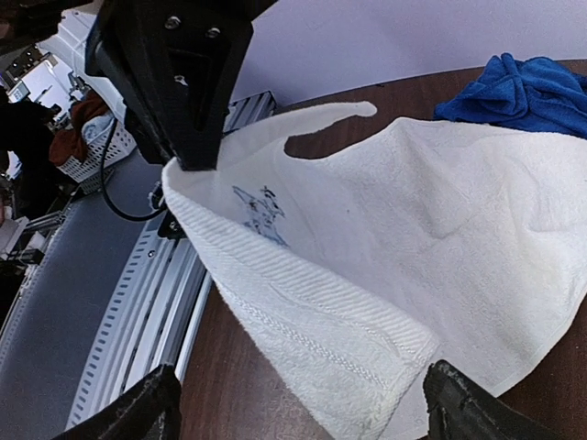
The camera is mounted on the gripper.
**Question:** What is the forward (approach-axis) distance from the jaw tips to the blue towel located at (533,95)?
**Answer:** Looks like 210mm.

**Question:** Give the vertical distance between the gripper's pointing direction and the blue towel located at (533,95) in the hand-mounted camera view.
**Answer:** That's 107mm up, gripper frame.

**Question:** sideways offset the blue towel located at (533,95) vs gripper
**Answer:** Probably 242mm right.

